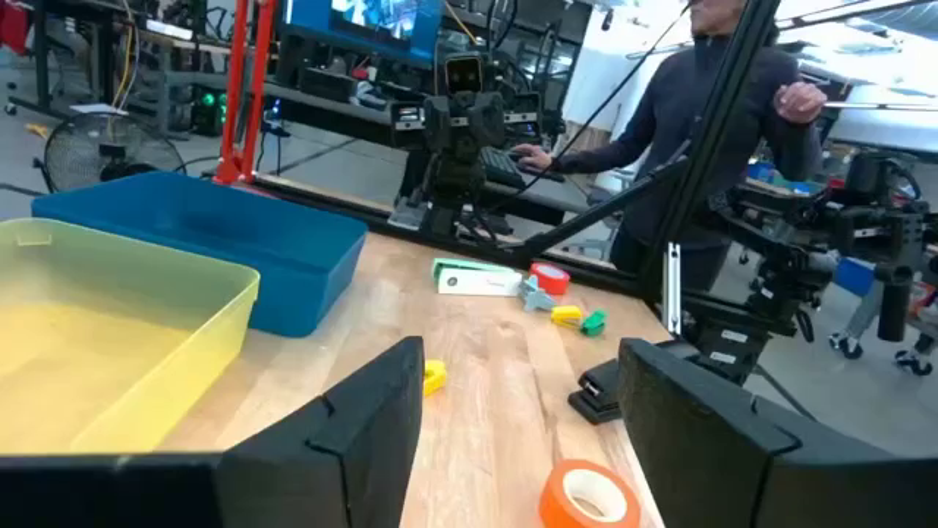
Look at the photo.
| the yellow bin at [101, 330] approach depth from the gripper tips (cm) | 23.1 |
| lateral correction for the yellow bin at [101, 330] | left |
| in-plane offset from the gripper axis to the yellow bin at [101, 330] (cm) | left: 30.1, down: 11.5 |
